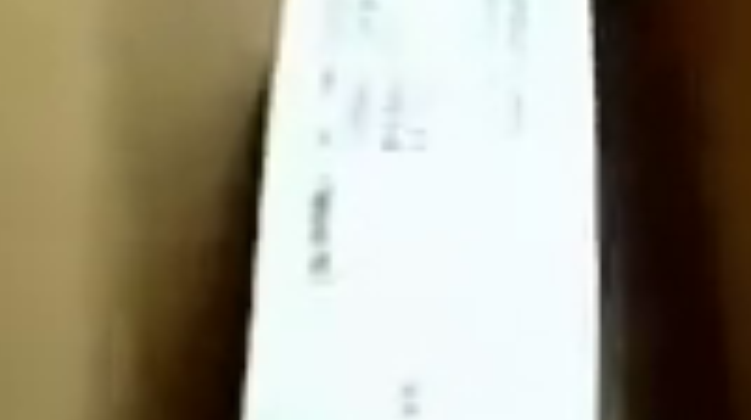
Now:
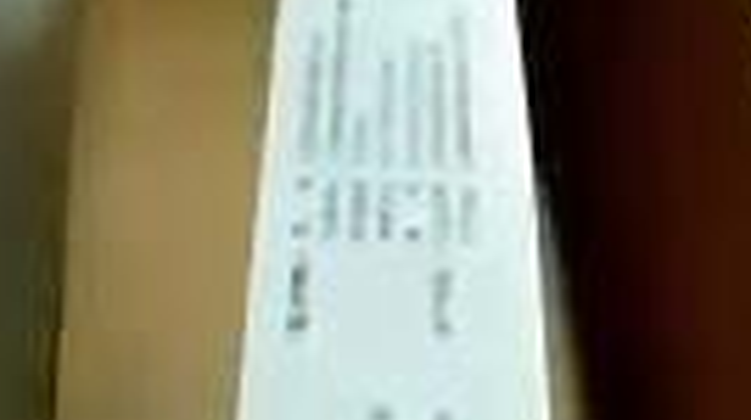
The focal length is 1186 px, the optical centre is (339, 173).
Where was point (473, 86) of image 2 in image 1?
moved
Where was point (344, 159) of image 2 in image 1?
moved
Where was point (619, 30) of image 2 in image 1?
out of view
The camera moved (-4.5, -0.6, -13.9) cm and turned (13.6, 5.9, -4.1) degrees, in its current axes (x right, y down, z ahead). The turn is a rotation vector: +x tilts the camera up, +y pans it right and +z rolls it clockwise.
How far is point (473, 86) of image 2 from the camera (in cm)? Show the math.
Match in image 1: it moved, so can't triangulate
Estimated depth ≈ 13.7 cm
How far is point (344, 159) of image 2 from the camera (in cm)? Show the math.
Match in image 1: it moved, so can't triangulate
Estimated depth ≈ 13.0 cm
